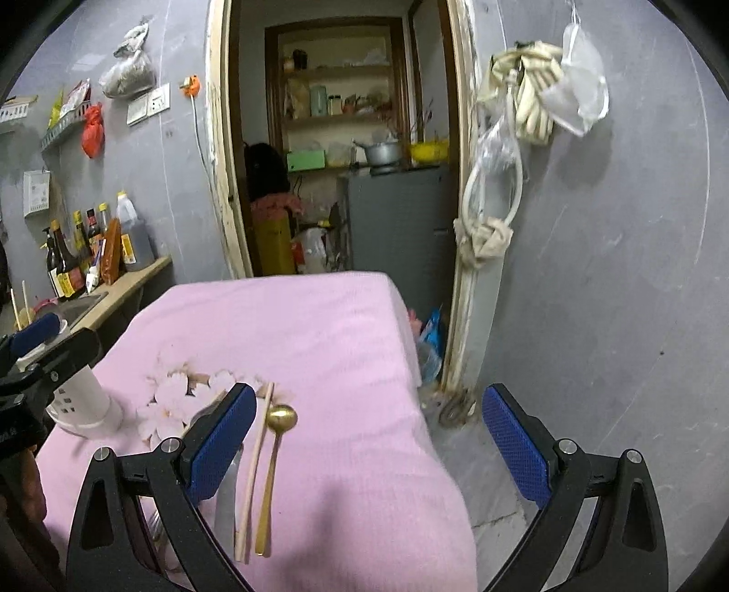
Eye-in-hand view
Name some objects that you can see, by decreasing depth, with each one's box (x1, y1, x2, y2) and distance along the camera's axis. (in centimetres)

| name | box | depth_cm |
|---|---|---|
| green box | [287, 150, 326, 172] | 160.2 |
| silver cooking pot | [353, 140, 403, 167] | 122.0 |
| yellow bowl | [410, 139, 449, 164] | 107.3 |
| gold spoon | [255, 404, 298, 556] | 22.7 |
| silver knife | [213, 445, 242, 561] | 13.2 |

